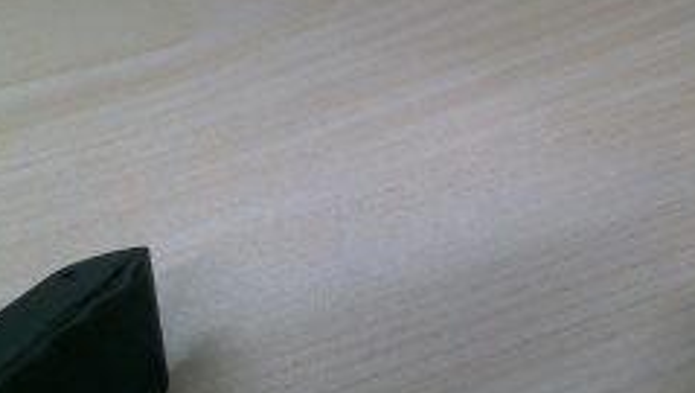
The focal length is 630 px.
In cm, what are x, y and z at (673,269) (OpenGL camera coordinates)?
(5.3, -1.2, -9.7)

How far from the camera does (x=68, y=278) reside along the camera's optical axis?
7.9cm

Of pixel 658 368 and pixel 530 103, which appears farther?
pixel 530 103

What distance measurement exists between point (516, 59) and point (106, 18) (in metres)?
0.084

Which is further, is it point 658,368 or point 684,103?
point 684,103

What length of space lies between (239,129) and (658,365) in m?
0.082

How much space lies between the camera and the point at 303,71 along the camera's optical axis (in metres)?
0.125

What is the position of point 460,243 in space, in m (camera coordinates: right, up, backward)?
(0.019, -0.008, -0.104)

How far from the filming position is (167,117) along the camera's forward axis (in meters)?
0.123

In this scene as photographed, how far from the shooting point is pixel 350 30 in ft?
0.426

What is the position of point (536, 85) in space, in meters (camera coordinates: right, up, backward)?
(0.036, 0.021, -0.119)

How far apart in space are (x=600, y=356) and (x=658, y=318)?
1.2 cm

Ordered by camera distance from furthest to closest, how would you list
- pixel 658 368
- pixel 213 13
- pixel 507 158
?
1. pixel 213 13
2. pixel 507 158
3. pixel 658 368

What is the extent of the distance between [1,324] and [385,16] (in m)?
0.092

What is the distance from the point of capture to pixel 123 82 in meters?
0.128

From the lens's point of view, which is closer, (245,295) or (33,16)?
(245,295)

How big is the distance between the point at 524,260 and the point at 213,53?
0.241 ft

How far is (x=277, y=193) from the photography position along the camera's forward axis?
0.112m

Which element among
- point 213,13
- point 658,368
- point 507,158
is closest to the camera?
point 658,368

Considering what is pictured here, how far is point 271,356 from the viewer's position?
0.098 metres

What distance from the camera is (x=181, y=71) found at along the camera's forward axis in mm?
128

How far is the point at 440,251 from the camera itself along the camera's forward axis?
0.339ft

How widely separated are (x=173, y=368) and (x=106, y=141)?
0.046 metres
